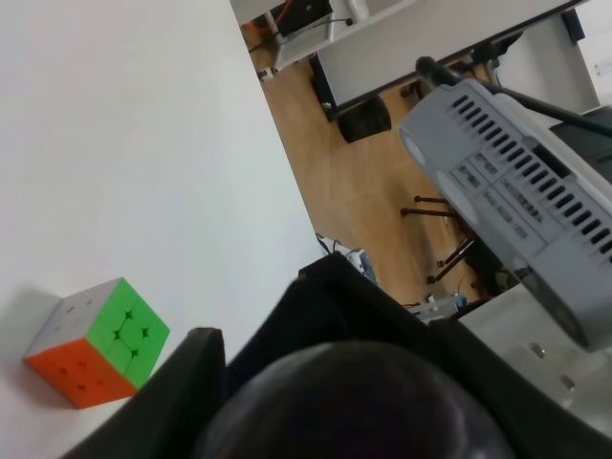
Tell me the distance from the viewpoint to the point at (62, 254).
0.42 meters.
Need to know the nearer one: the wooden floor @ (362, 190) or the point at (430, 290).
The wooden floor @ (362, 190).
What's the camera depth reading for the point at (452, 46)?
3.09 meters.
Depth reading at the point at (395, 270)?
3.46 meters.
